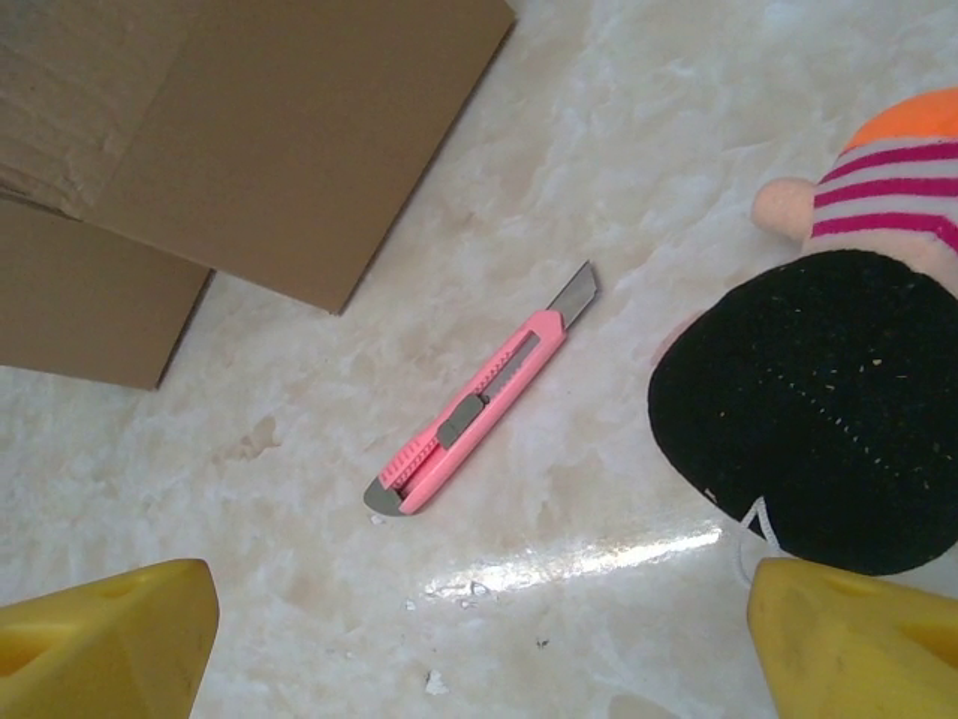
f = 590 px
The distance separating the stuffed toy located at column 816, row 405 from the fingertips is 12.4 centimetres.
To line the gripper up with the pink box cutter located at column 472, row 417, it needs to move 0.4 centimetres to the left.
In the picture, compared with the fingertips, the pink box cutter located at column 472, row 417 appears higher.
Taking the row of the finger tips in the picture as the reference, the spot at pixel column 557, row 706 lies below it.
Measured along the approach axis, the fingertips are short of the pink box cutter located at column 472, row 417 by 21.0 centimetres.
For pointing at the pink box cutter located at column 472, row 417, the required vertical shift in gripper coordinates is down.
